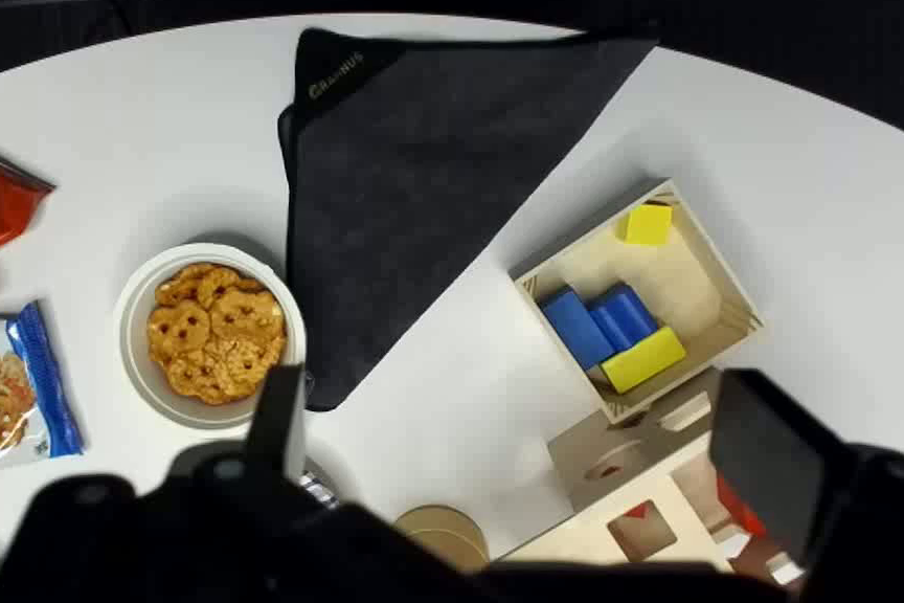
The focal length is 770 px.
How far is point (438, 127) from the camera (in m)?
0.603
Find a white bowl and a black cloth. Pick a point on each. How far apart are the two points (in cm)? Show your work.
White bowl: at (181, 408), depth ≈ 62.3 cm
Black cloth: at (427, 128), depth ≈ 60.4 cm
Offset across the image ≈ 29.9 cm
Depth offset = 62.3 − 60.4 = 1.9 cm
Straight-line distance = √(offset across the image² + depth offset²) = √(29.9² + 1.9²) = 30.0 cm
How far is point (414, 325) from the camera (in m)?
0.635
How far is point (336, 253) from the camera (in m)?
0.625
